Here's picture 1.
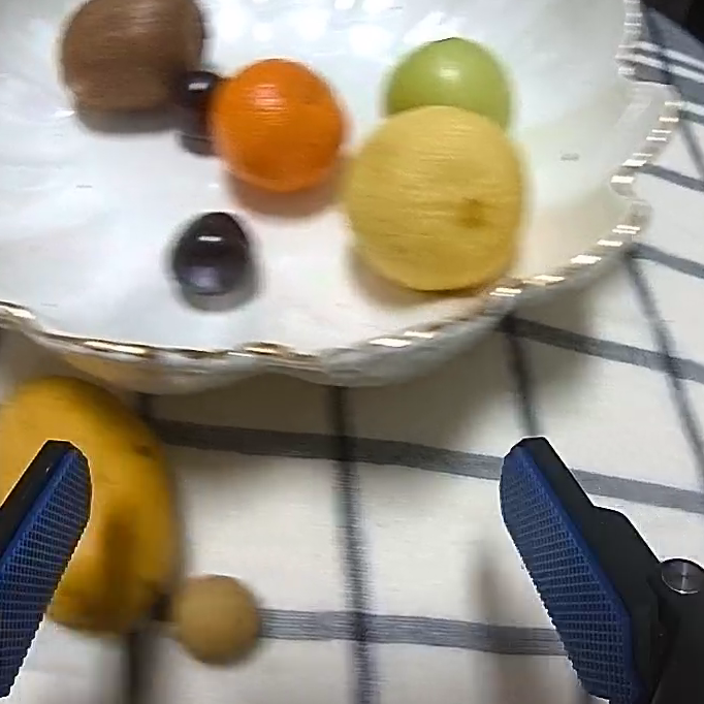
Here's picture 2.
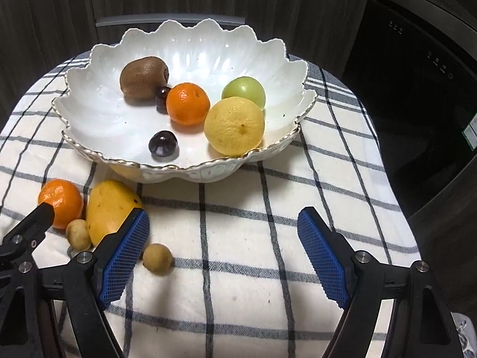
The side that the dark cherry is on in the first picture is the left.
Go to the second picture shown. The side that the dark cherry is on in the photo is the left.
